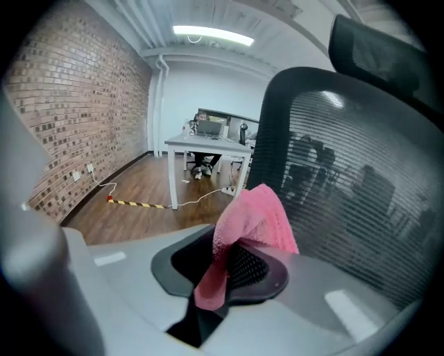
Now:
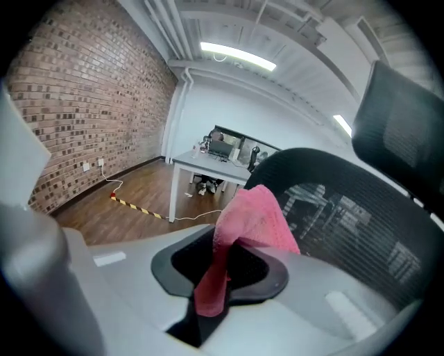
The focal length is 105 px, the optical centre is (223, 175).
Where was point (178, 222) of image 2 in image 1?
[182, 208]
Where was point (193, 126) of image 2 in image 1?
[176, 113]
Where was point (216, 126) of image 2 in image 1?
[199, 109]
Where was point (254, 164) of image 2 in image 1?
[245, 141]
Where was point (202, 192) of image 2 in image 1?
[199, 176]
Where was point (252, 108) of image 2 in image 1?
[234, 86]
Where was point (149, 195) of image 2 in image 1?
[146, 189]
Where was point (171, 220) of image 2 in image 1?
[174, 207]
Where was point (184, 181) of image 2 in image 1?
[178, 169]
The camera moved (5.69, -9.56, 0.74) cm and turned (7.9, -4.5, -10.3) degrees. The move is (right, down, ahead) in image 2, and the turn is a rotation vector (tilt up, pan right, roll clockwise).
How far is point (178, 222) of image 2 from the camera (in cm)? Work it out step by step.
In image 1: (182, 208)
Lens distortion: too large to triangulate
Depth by eye ~ 107.1 cm
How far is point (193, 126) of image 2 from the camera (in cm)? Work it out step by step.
In image 1: (176, 113)
Lens distortion: too large to triangulate
Depth by eye ~ 244.1 cm
